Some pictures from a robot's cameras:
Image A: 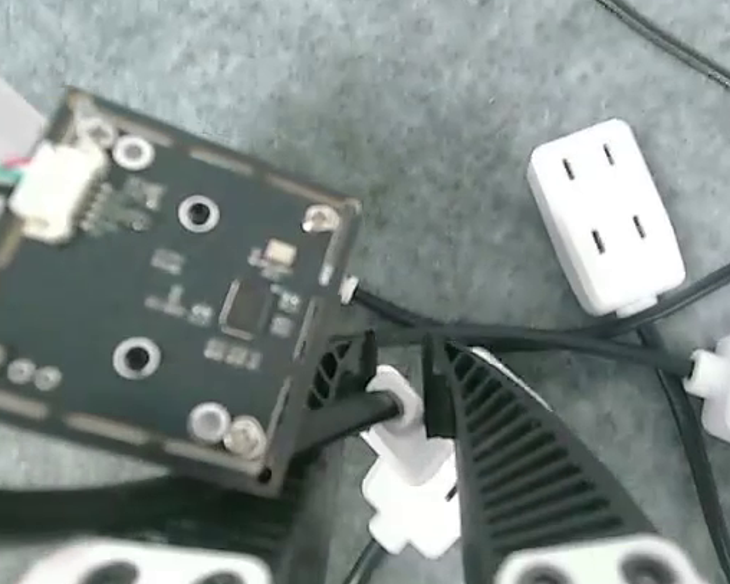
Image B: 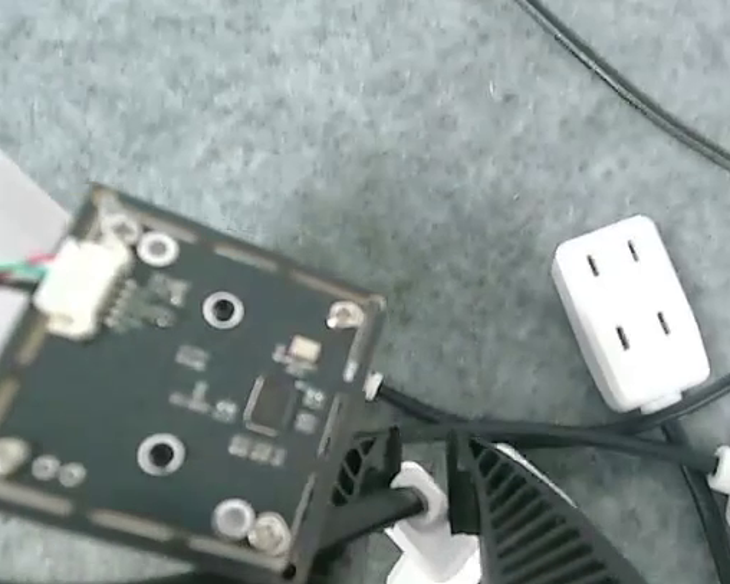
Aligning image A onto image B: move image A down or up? down
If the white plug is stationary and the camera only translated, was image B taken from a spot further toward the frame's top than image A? yes
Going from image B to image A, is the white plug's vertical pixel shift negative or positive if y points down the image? negative
